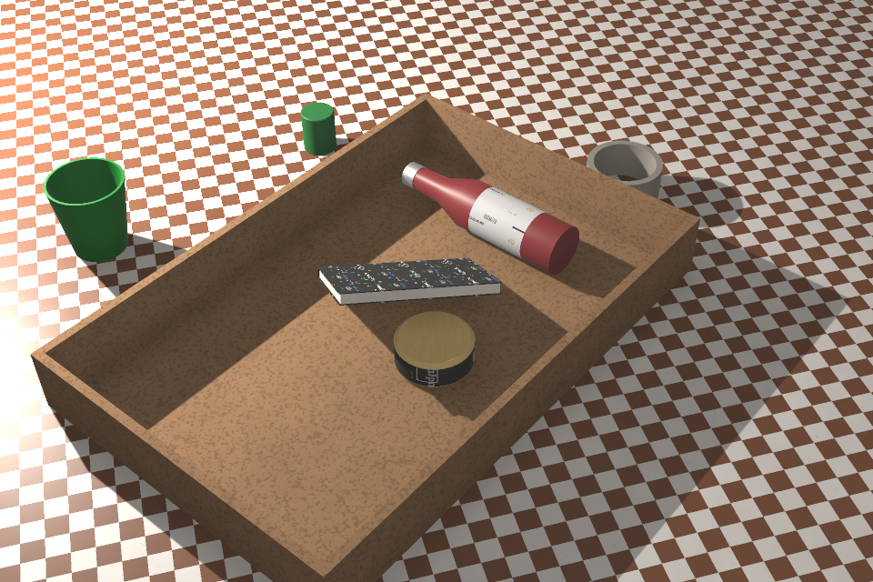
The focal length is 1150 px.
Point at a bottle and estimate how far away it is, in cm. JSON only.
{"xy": [499, 218], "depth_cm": 131.3}
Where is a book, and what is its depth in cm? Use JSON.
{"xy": [406, 281], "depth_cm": 121.5}
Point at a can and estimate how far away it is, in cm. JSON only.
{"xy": [434, 348], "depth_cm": 118.4}
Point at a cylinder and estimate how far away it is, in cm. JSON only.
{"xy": [318, 128], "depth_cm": 146.8}
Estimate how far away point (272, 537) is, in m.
0.970
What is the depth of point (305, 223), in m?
1.373
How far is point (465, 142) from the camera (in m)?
1.453
